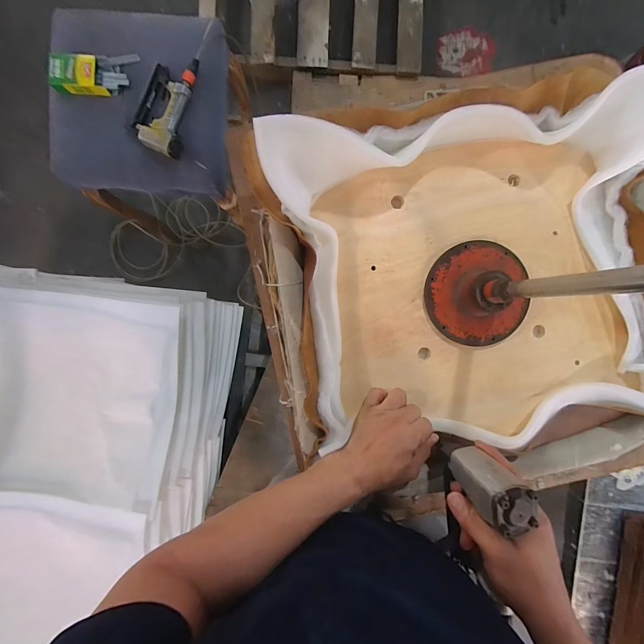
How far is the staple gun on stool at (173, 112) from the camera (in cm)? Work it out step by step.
Edges: (194, 59), (172, 159)
Physical span across the view ≈ 25.5 cm
Span in pixels = √((194 − 172)² + (159 − 59)²) = 102 px
Focal length ≈ 310 px
Distance from the camera = focal length × physical span / span in pixels = 310 × 25.5 / 102 = 77.5 cm
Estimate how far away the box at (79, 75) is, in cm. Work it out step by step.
Edges: (49, 86), (107, 89)
Physical span across the view ≈ 14.0 cm
Span in pixels = √((107 − 49)² + (89 − 86)²) = 58 px
Distance from the camera = focal length × physical span / span in pixels = 310 × 14.0 / 58 = 74.8 cm
